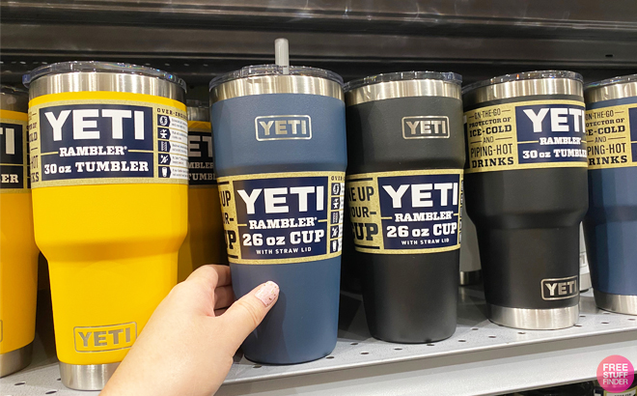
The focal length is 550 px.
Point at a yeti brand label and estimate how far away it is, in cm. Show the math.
Location: (106, 140)
Opposite edges: (29, 138), (185, 140)
Span in pixels = √((185 − 29)² + (140 − 138)²) = 156 px
True span ≈ 9.6 cm
Depth = focal length × true span ÷ span in pixels = 550 × 9.6 ÷ 156 = 33.8 cm
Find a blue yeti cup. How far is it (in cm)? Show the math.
Location: (285, 201)
Opposite edges: (273, 65), (296, 360)
Span in pixels = √((296 − 273)² + (360 − 65)²) = 296 px
True span ≈ 20.0 cm
Depth = focal length × true span ÷ span in pixels = 550 × 20.0 ÷ 296 = 37.2 cm
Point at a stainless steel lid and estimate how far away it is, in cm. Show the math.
Location: (103, 80)
Opposite edges: (24, 76), (184, 82)
Span in pixels = √((184 − 24)² + (82 − 76)²) = 160 px
True span ≈ 10.0 cm
Depth = focal length × true span ÷ span in pixels = 550 × 10.0 ÷ 160 = 34.4 cm
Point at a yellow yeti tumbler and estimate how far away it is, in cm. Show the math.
Location: (105, 204)
Opposite edges: (102, 386), (111, 65)
Span in pixels = √((111 − 102)² + (386 − 65)²) = 321 px
True span ≈ 20.2 cm
Depth = focal length × true span ÷ span in pixels = 550 × 20.2 ÷ 321 = 34.6 cm
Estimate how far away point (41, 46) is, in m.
0.45
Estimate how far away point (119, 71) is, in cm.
34.3
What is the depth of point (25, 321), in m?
0.38
